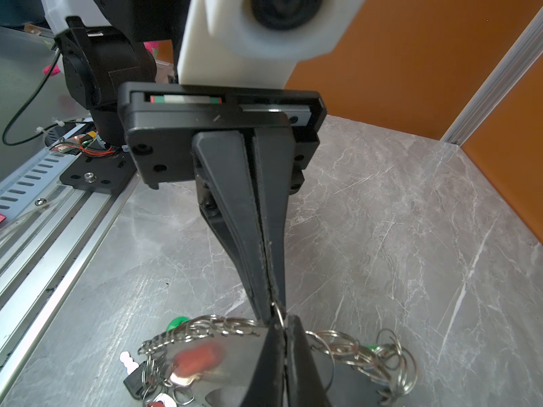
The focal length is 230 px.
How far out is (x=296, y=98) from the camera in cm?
12.5

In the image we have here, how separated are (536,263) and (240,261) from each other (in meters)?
0.53

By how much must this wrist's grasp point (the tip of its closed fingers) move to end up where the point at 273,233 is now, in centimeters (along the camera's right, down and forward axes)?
(-0.3, -3.5, 0.6)

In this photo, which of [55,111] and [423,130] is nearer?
[55,111]

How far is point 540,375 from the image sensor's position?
25.2cm

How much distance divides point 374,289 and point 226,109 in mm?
273

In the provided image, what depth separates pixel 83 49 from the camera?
23.7cm

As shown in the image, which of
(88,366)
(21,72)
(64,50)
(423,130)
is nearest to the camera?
(88,366)

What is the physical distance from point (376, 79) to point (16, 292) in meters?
0.71

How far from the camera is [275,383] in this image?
0.208 ft

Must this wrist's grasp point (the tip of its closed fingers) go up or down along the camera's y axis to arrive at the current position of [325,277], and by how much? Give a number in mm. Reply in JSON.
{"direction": "down", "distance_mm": 38}

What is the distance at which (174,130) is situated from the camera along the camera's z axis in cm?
9.8

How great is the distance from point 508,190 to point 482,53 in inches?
12.39

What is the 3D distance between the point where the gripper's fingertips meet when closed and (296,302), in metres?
0.17

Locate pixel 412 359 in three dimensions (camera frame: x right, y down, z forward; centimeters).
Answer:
(14.5, 15.0, 23.2)

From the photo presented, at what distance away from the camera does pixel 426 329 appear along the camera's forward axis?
26.3cm

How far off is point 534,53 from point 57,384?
93.3 centimetres

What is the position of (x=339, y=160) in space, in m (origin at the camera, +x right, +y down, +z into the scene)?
(0.137, -0.080, 0.449)

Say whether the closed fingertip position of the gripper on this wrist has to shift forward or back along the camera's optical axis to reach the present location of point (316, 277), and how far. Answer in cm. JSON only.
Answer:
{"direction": "forward", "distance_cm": 18.5}

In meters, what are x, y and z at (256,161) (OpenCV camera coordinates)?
(-0.007, -0.018, 0.107)

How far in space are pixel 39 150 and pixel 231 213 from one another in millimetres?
385

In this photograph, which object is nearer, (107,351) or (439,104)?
(107,351)

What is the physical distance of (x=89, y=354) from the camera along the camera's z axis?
7.99 inches

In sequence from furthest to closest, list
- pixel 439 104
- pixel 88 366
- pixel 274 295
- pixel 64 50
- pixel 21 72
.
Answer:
pixel 439 104 → pixel 21 72 → pixel 64 50 → pixel 88 366 → pixel 274 295

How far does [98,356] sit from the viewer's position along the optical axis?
203 mm

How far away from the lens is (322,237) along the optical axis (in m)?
0.32

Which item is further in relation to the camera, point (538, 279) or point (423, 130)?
point (423, 130)
